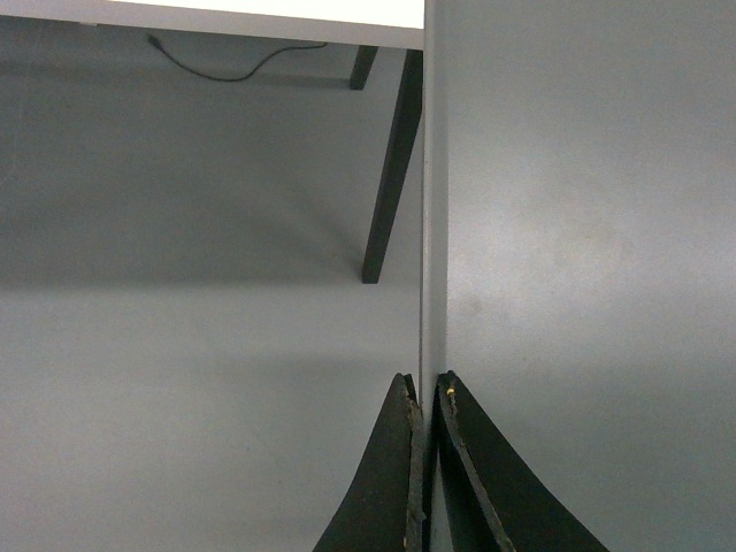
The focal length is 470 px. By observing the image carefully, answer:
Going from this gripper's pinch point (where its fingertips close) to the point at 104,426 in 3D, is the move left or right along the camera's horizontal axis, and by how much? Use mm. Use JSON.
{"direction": "left", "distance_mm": 525}

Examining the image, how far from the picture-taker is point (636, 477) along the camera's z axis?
11.1 centimetres

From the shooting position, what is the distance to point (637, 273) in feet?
0.39

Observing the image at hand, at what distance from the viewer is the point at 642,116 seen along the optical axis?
0.13 metres

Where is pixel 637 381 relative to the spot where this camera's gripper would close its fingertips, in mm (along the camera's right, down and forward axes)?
(55, 1, 14)

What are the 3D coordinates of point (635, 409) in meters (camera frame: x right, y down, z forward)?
(0.062, 0.030, 0.113)

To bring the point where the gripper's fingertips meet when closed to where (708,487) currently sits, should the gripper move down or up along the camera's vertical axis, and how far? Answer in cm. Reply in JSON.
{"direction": "down", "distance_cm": 2.6}

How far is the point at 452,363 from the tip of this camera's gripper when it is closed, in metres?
0.01

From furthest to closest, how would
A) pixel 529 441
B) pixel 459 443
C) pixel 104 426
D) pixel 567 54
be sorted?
pixel 104 426 > pixel 567 54 > pixel 529 441 > pixel 459 443

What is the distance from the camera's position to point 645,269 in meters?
0.12

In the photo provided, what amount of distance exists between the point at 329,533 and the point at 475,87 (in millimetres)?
115

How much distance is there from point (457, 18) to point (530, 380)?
0.10 metres

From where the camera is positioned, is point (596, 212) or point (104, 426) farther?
point (104, 426)

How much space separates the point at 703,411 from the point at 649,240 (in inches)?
1.77

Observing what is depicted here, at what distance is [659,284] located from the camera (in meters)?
0.12

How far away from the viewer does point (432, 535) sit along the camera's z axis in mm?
91

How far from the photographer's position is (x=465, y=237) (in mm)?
118

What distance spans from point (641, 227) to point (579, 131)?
30 mm

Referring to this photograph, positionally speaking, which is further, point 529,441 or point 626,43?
point 626,43

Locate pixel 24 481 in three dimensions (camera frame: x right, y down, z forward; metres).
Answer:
(-0.627, 0.344, 0.824)

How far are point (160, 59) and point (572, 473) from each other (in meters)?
1.34

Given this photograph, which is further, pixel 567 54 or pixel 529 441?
pixel 567 54

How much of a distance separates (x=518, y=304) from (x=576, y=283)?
0.053 ft

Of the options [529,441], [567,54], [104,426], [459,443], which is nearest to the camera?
[459,443]

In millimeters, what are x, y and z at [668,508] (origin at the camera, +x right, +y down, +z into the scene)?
(69, 53, 111)

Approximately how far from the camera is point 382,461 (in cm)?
7.2

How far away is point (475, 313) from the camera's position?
4.48 inches
